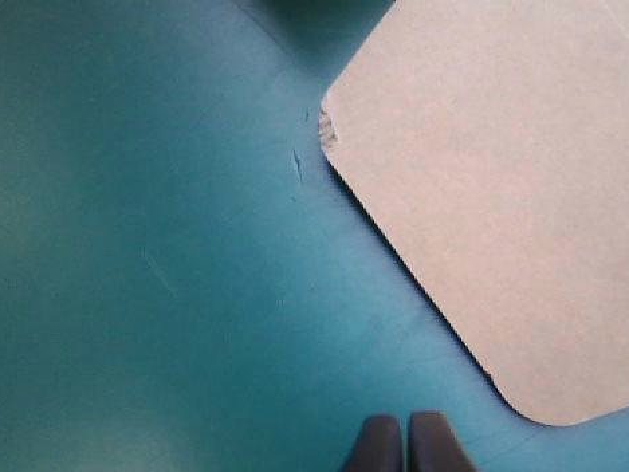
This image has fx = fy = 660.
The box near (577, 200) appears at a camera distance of 208 millimeters.
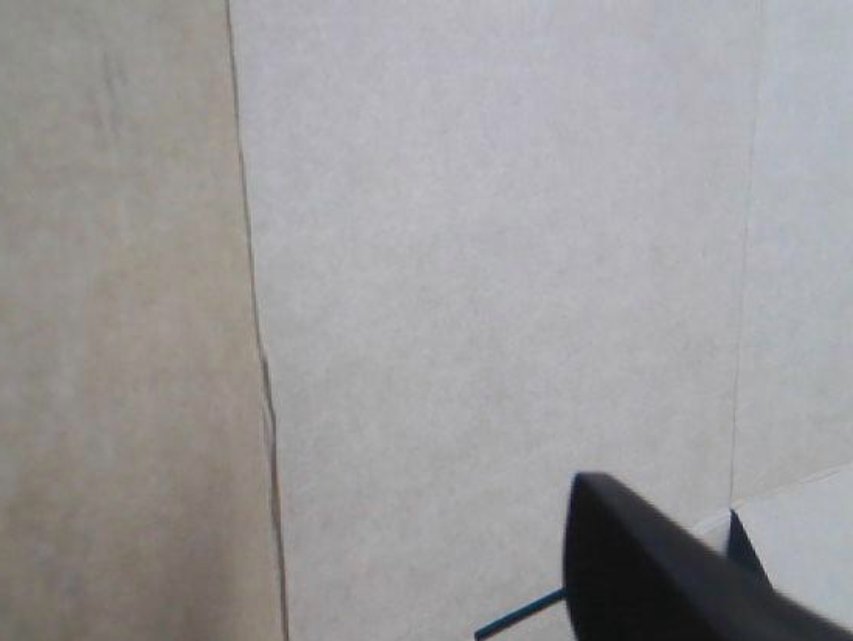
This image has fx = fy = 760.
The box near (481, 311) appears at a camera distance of 198 millimeters.
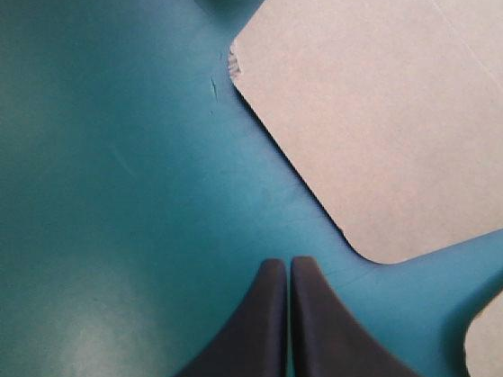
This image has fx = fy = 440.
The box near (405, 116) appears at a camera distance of 209 millimeters.
